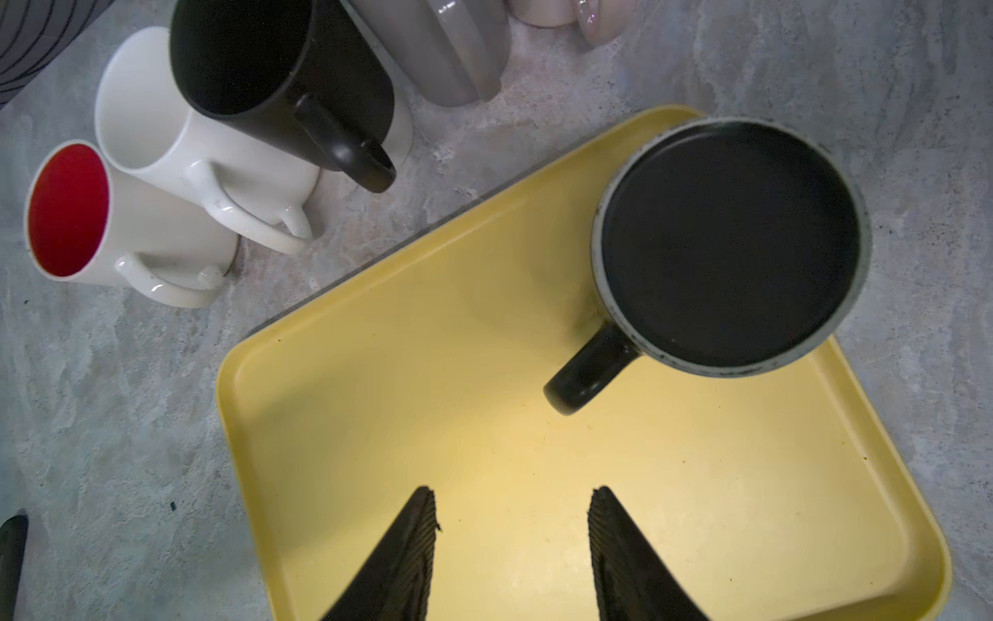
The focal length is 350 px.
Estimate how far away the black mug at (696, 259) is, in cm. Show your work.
Real span ≈ 7.6 cm
Endpoints: (669, 131), (721, 376)
Span in the image = √((721 - 669)² + (376 - 131)²) = 250 px
Depth = focal length × real span / span in the image = 350 × 7.6 / 250 = 10.6 cm
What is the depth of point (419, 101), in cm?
25.4
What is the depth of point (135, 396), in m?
0.305
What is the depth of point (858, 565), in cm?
17.2
